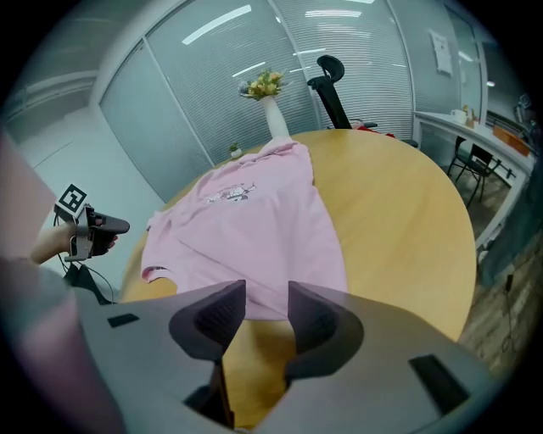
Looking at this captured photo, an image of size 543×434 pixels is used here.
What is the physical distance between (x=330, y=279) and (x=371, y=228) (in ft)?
0.227

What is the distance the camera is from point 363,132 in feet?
1.161

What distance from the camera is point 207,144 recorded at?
1059mm

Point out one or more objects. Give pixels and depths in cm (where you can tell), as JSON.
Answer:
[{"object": "hem", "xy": [279, 301], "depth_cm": 11.3}, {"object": "black office chair", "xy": [329, 86]}]

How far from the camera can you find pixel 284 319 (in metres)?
0.092

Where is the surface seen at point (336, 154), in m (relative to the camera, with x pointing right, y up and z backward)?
(0.161, 0.153, -0.269)

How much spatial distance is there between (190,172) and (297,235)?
1.517 m

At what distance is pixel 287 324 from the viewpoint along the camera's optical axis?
8.6 centimetres

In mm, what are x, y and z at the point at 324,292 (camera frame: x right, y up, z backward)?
(39, -52, -78)

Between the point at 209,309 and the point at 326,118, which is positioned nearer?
the point at 209,309

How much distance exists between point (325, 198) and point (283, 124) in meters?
0.594

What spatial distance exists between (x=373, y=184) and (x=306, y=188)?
0.343 feet

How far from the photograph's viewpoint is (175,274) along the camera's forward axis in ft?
0.531

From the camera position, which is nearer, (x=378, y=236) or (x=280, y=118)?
(x=378, y=236)

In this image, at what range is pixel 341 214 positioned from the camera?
143 mm

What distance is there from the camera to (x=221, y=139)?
1.035 meters

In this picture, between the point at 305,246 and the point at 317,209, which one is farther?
the point at 317,209

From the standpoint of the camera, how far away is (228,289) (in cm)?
8.8
